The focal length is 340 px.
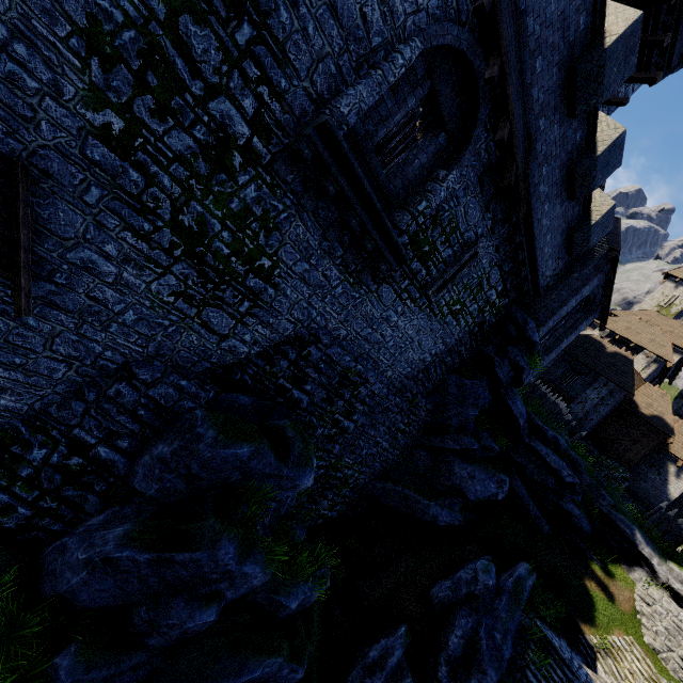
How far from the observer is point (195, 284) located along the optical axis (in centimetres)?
729

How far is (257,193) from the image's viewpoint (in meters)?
6.86

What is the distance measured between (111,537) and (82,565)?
1.89 ft

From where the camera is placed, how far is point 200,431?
23.7ft

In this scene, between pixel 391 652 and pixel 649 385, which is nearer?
pixel 391 652

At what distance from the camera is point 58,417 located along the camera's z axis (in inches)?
285

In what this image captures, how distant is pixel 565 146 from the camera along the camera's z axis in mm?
10102

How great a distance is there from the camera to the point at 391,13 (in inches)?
245

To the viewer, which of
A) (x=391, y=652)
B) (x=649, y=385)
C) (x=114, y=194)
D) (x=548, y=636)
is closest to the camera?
(x=114, y=194)

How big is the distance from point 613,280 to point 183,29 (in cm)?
2062

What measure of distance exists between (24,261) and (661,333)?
41379mm

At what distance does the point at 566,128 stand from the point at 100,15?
36.1 ft

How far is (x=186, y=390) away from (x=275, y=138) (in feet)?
19.0

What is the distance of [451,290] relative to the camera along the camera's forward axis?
1207 cm

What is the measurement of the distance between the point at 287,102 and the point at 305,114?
0.40 metres

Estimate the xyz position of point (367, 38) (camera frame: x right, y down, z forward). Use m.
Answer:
(0.48, -5.56, 6.28)

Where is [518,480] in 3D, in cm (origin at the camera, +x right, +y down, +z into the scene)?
(902, 711, 1744)

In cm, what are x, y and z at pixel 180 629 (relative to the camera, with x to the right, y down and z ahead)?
(-323, 579, 687)

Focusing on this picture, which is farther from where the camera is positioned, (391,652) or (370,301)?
(391,652)

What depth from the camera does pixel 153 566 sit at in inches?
261

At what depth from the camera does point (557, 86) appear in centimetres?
866

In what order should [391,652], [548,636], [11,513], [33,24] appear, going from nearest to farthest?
[33,24]
[11,513]
[391,652]
[548,636]

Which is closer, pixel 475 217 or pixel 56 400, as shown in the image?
pixel 56 400
